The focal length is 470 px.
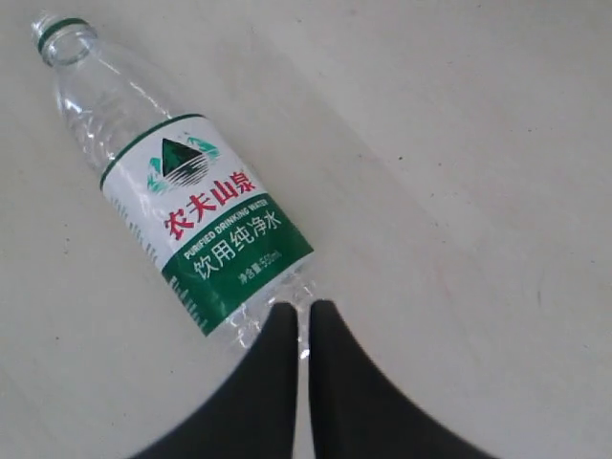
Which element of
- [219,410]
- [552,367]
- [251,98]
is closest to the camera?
[219,410]

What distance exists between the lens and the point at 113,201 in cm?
23.6

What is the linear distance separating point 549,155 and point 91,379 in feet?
0.93

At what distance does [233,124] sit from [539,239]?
0.590 ft

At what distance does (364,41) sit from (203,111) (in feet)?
0.34

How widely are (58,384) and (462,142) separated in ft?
0.88

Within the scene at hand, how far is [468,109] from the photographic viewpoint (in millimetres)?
260

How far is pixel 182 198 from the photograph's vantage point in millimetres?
216

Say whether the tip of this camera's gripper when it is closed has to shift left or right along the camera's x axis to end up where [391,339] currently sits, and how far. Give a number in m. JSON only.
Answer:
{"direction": "right", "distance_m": 0.047}

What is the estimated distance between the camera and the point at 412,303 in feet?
0.83

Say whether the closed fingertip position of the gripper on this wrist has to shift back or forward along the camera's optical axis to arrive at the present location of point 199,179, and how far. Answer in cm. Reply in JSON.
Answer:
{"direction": "forward", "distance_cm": 9.8}

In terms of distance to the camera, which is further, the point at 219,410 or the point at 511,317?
the point at 511,317

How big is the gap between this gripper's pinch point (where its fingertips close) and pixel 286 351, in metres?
0.03

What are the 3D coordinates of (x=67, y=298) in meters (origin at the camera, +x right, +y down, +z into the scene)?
(-0.140, 0.053, 0.281)

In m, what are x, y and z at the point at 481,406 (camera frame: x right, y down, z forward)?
(0.091, 0.102, 0.244)

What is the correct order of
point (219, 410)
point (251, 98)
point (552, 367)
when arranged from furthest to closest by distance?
point (251, 98) → point (552, 367) → point (219, 410)

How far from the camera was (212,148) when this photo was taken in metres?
0.23

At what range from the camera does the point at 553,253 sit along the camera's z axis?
247 millimetres

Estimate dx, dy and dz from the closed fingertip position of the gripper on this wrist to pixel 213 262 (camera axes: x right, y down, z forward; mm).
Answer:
(-40, -8, 92)

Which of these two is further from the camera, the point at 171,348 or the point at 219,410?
the point at 171,348

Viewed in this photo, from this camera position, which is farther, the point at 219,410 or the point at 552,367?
the point at 552,367

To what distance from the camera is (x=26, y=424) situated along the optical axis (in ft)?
0.91

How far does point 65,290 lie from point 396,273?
0.19 m

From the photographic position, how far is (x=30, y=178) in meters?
0.29

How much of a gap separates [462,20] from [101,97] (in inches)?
8.03

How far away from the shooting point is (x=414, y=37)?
0.27 m

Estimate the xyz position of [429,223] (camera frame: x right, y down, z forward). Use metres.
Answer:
(0.068, 0.008, 0.257)
